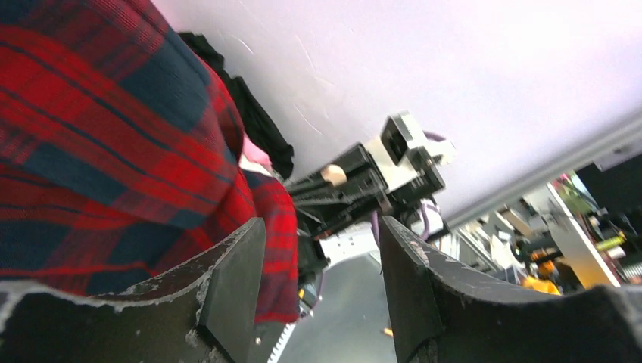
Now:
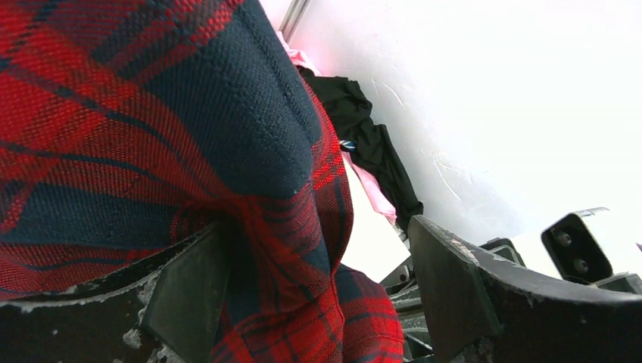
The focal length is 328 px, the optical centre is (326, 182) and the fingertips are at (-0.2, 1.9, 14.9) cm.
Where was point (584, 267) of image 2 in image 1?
[399, 150]
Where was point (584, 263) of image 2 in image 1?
[399, 148]
